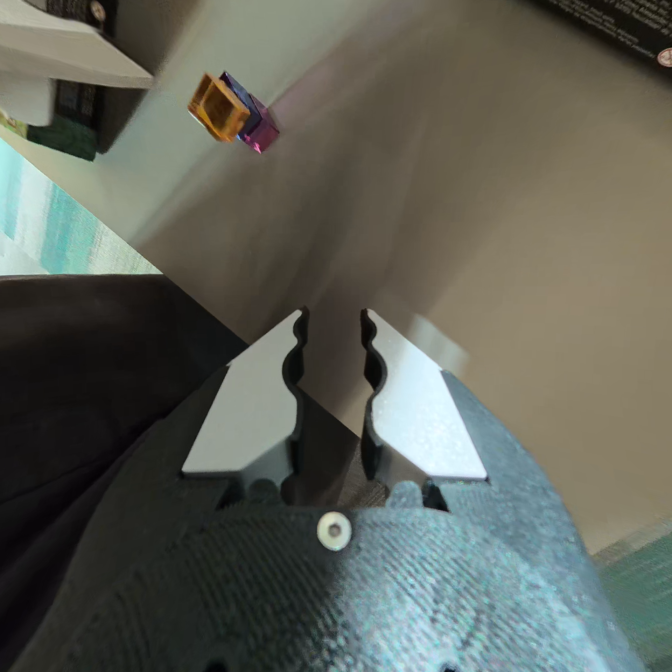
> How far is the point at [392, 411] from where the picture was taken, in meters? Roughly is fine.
The camera is separated from the point at [392, 411] by 0.08 m.
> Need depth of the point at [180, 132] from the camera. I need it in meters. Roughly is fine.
From where the picture was taken, the point at [180, 132] is about 0.27 m away.
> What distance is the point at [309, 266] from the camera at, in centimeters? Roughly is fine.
Looking through the camera, the point at [309, 266] is about 26 cm away.
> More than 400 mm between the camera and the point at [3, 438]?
No
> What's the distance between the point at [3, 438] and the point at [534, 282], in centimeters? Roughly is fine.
The point at [534, 282] lies at a distance from the point at [3, 438] of about 36 cm.
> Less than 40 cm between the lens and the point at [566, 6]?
Yes
